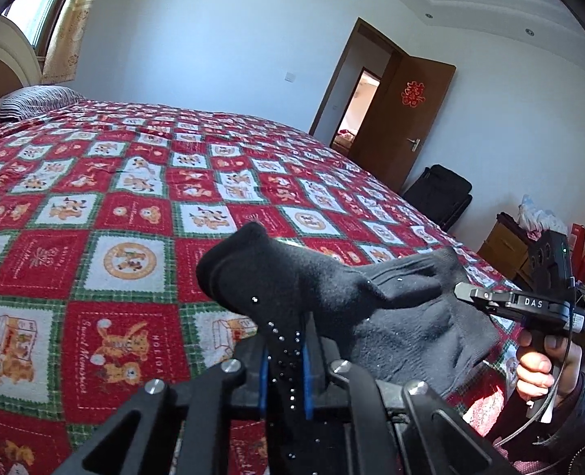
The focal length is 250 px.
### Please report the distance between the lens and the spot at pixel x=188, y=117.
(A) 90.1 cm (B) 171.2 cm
A

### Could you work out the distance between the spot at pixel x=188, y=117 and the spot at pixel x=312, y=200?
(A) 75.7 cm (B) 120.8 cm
A

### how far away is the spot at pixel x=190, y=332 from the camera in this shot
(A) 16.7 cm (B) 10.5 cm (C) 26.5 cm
A

